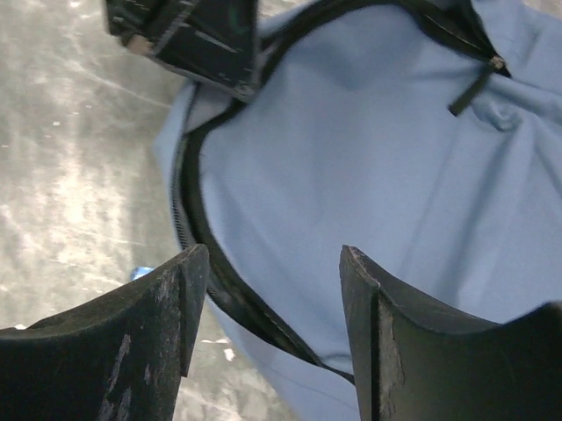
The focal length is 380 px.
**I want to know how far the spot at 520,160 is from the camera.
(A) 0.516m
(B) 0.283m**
B

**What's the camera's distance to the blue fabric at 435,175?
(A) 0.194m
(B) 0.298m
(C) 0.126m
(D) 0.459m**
B

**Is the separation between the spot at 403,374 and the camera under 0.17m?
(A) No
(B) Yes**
B

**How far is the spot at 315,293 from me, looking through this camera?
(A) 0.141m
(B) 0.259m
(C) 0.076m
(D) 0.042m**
B

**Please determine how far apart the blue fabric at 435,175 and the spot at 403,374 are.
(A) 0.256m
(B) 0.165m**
A

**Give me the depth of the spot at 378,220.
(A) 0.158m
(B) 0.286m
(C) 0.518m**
B

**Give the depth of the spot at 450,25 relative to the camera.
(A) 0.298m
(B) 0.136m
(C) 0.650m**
A

